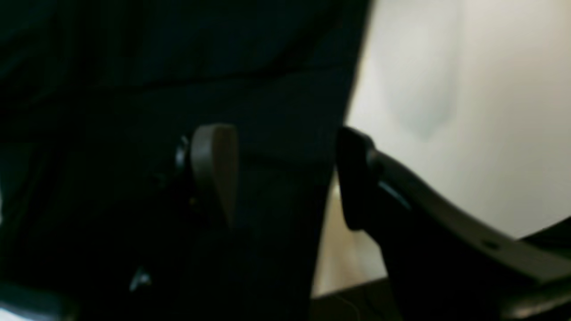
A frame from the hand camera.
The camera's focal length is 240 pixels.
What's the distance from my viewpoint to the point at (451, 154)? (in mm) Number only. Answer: 182
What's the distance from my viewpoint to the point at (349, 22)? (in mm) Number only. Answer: 184
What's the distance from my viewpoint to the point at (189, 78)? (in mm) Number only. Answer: 182
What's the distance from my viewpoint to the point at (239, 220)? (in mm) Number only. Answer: 172
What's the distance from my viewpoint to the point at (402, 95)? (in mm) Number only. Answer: 182
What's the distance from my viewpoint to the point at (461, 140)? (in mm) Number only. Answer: 184
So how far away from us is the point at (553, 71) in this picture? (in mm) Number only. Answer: 203
